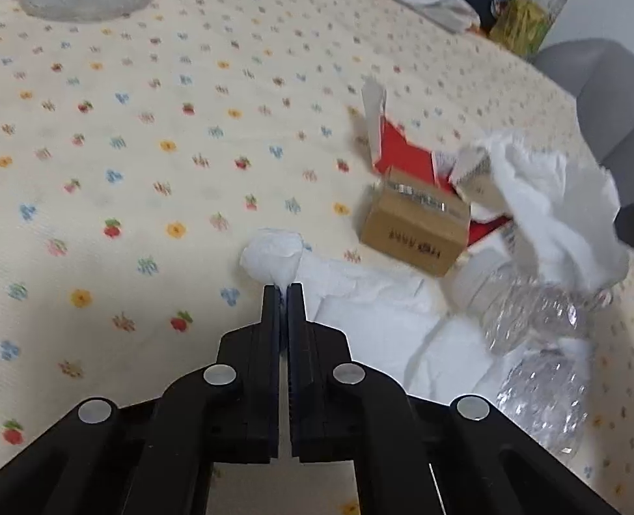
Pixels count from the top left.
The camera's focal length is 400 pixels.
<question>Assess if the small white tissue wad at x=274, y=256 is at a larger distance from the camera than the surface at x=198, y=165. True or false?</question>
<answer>False.</answer>
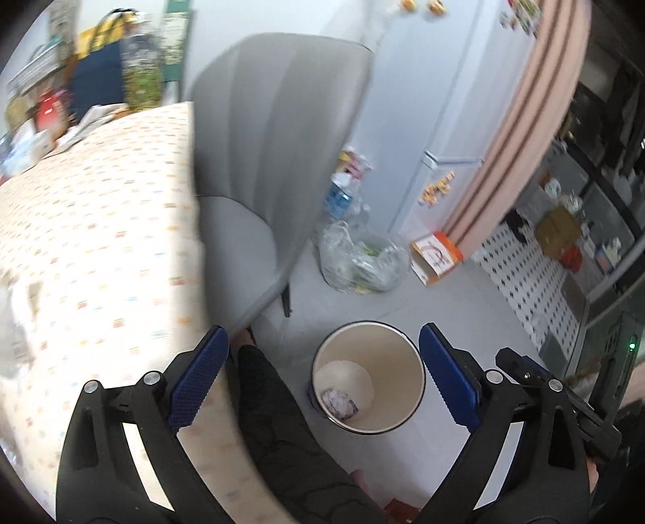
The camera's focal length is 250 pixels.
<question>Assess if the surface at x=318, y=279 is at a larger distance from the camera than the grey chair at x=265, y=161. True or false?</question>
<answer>True.</answer>
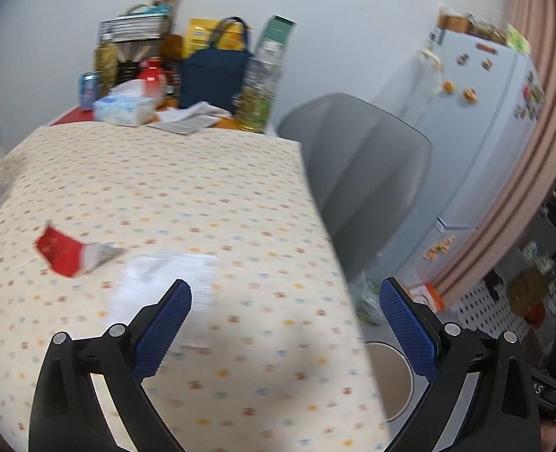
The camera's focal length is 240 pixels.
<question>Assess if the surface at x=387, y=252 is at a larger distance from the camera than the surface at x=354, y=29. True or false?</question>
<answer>True.</answer>
